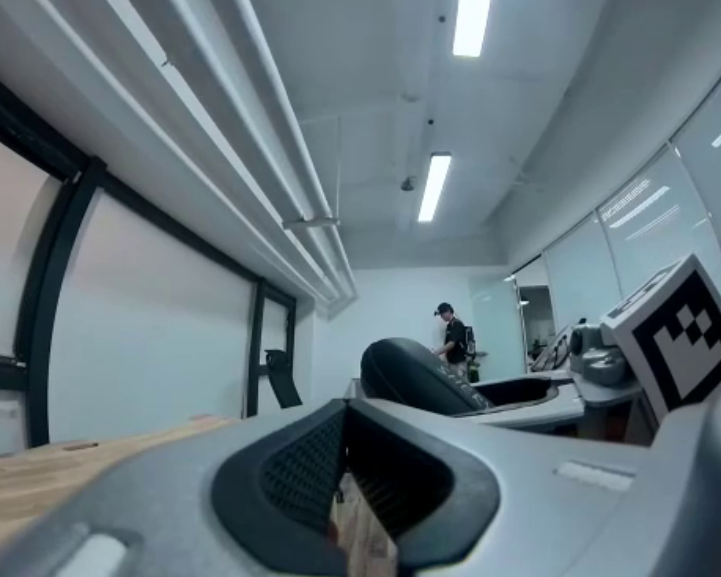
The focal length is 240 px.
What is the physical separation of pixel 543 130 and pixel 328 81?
8.488 feet

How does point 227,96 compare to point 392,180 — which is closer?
point 227,96

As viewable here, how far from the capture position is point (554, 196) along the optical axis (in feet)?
8.291

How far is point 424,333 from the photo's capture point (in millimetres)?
3790

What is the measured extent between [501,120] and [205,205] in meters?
3.063

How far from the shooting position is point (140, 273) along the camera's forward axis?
0.967 meters

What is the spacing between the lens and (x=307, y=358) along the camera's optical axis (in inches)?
114.11

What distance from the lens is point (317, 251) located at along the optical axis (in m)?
2.206

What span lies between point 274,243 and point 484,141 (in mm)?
2738

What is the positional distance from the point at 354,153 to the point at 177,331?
2595 mm

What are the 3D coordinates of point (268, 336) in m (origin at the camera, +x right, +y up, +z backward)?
(-1.002, -0.530, -2.456)

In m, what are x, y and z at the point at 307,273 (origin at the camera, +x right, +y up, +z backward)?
(-0.609, 0.174, -2.691)

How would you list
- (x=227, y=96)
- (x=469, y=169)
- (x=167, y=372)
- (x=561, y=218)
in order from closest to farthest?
(x=227, y=96), (x=167, y=372), (x=561, y=218), (x=469, y=169)

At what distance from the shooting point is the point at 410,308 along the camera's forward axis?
3.930 m

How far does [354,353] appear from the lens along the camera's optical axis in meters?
3.750

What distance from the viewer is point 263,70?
0.622 metres

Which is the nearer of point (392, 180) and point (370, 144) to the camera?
point (370, 144)

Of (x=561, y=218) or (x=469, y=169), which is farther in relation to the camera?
(x=469, y=169)

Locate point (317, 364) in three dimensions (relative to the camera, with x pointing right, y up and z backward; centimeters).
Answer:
(-58.1, -104.1, -310.4)

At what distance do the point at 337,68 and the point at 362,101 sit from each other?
419 mm

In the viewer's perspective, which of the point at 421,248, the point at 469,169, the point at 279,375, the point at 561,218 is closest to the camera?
the point at 279,375

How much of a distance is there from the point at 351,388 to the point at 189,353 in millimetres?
2568

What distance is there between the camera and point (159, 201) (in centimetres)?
96.0
